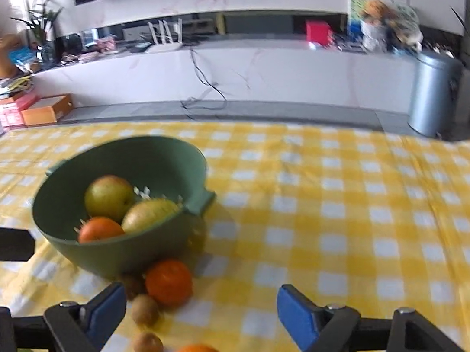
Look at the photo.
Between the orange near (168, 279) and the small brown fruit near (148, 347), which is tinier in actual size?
the small brown fruit
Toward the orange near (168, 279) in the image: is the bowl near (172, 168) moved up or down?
down
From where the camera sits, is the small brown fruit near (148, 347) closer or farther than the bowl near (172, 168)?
closer
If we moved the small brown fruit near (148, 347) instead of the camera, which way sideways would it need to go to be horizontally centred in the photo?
right
